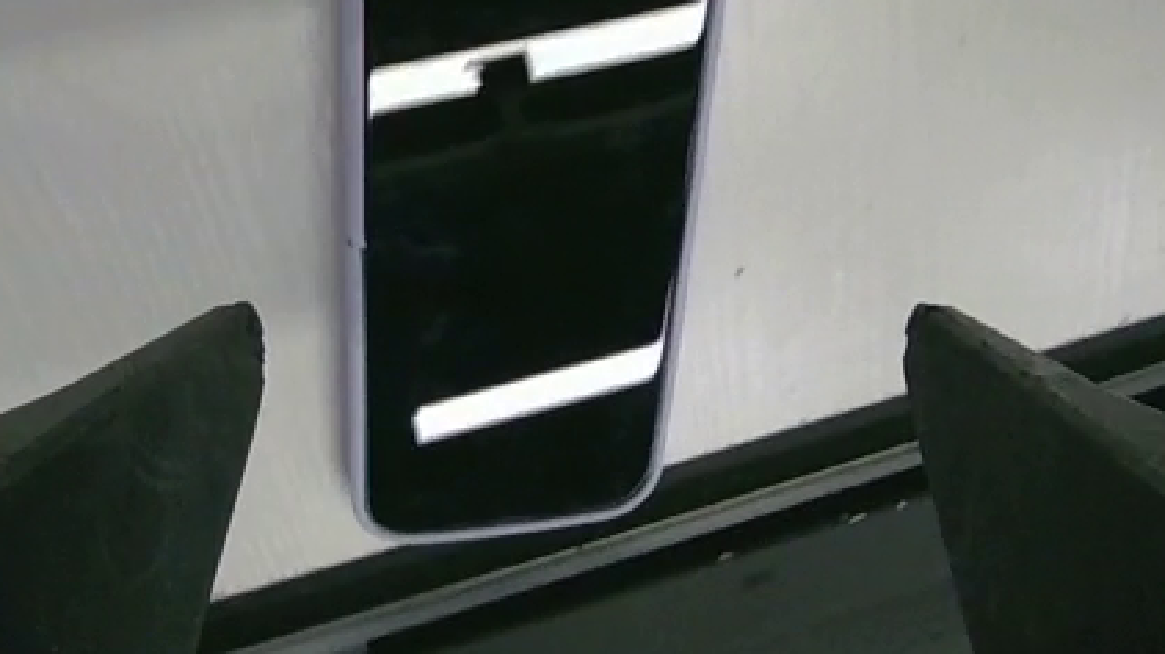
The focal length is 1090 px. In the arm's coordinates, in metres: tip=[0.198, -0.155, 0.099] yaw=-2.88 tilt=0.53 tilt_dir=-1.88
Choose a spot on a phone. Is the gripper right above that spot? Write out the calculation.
Phone: pixel (528, 48)
Where the gripper would land: (469, 125)
Error right in the picture ≈ 0.013 m
Error up in the picture ≈ 0.015 m
Picture right, in the arm's axes = (cos(yaw), sin(yaw)) = (cos(-2.88), sin(-2.88)) = (-0.966, -0.259)
Picture up, in the arm's axes = (-sin(yaw), cos(yaw)) = (0.259, -0.966)
Move = error right × picture right + error up × picture up = 0.013 × (-0.966, -0.259) + 0.015 × (0.259, -0.966) = (-0.009, -0.018) m
New position = tip + move = (0.198, -0.155) + (-0.009, -0.018) = (0.189, -0.173) m
Length of the move = √((-0.009)² + (-0.018)²) = 0.02012 m
Lined up (within 0.02 m)? 0.02012 ≥ 0.02, so no
